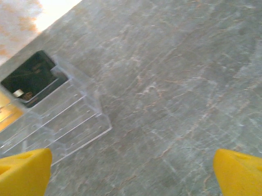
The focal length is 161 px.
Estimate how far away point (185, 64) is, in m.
0.245
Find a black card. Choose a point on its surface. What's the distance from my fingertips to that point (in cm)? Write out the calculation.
Where the fingertips would meet: at (133, 156), depth ≈ 9.3 cm
Black card: at (31, 77), depth ≈ 22.1 cm
Ahead = object depth − fingertip depth = 22.1 − 9.3 = 12.8 cm
Right of the fingertips ≈ -14.2 cm
Down from the fingertips ≈ -6.2 cm
Total distance = √(ahead² + right² + down²) = √(12.8² + (-14.2)² + (-6.2)²) = 20.1 cm
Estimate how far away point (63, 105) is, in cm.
32.2
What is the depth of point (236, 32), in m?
0.228
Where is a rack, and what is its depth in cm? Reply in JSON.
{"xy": [57, 118], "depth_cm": 31.6}
